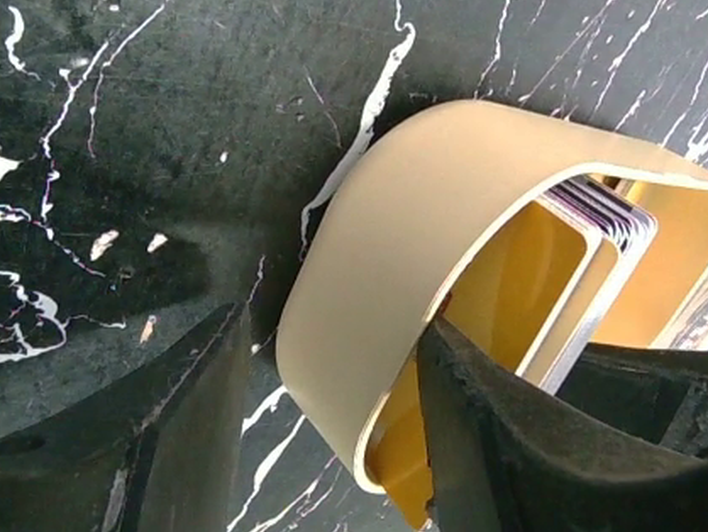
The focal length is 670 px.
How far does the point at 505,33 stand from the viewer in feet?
0.557

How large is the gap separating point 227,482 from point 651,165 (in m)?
0.132

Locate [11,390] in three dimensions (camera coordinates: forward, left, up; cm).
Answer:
(13.5, 7.0, -2.5)

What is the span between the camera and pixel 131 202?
127 mm

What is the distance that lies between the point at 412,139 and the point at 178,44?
0.057 meters

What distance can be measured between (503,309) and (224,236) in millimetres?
74

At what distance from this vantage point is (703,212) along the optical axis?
0.830 feet

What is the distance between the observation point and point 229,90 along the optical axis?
126 millimetres

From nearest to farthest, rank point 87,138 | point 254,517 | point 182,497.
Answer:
point 182,497 → point 87,138 → point 254,517

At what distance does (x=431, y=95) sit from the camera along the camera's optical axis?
166mm

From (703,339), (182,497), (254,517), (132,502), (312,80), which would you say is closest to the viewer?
(132,502)

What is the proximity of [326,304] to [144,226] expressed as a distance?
0.045 m

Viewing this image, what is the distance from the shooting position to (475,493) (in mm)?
84

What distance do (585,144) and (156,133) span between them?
97 millimetres

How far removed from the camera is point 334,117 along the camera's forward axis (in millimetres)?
149

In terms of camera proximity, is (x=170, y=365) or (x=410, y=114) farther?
(x=410, y=114)

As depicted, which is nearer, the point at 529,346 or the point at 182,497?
the point at 182,497

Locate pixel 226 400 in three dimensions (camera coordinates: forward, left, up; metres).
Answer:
(0.122, 0.023, -0.024)

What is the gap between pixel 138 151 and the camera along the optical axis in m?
0.121

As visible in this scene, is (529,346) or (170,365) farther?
(529,346)

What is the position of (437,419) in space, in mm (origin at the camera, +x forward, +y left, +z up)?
(114, -14, -26)

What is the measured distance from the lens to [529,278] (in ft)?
0.539

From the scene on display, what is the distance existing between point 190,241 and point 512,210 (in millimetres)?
68
